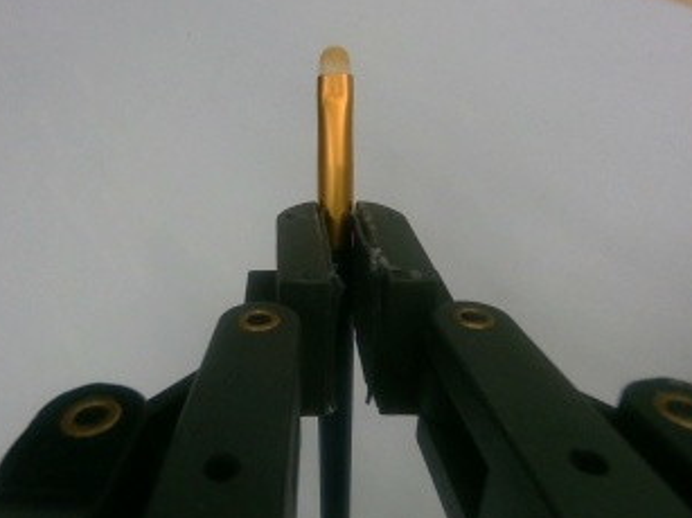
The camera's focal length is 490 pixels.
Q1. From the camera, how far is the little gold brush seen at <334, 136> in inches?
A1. Its depth is about 3.9 in.

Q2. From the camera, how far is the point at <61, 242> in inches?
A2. Its depth is about 7.6 in.

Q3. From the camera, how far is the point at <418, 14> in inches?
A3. Its depth is about 10.7 in.

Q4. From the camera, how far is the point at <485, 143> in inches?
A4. Its depth is about 9.0 in.

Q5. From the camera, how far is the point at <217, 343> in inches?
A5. Its depth is about 2.7 in.

